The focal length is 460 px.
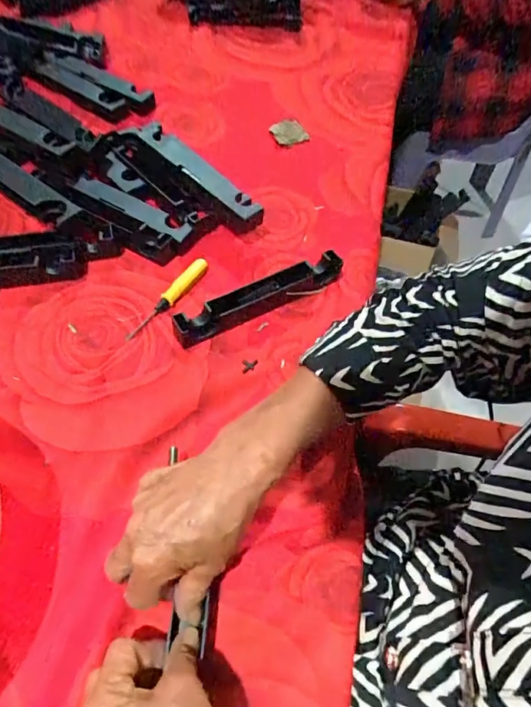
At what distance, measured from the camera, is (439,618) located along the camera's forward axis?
282mm

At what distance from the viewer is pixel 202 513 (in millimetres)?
275

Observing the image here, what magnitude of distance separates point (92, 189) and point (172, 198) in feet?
0.300

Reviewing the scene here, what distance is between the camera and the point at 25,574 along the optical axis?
0.329 meters

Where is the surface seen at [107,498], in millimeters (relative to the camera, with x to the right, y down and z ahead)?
(-123, 113, 357)

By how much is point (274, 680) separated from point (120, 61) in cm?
83.1

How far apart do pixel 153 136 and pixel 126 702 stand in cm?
55.5

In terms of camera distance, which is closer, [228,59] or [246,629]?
[246,629]

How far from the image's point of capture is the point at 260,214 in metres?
0.506

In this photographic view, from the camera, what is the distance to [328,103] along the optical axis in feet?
2.451

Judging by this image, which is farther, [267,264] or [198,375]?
[267,264]

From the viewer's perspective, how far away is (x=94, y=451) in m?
0.375

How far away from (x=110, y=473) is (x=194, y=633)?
134 mm

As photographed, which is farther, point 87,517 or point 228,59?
point 228,59

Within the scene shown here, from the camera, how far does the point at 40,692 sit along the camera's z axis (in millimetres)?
295

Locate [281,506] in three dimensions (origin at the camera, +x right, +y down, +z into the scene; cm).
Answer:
(1.4, 12.8, 38.2)

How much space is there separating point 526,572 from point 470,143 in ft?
3.490

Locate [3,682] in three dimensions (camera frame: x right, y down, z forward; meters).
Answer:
(-0.169, 0.213, 0.296)

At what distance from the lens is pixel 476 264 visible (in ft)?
1.047

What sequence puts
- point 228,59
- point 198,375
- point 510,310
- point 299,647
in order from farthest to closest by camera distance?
1. point 228,59
2. point 198,375
3. point 299,647
4. point 510,310

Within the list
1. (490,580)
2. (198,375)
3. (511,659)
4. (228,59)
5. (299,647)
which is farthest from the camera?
(228,59)

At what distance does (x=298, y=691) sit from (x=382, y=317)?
0.857 feet

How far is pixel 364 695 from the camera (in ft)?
1.056
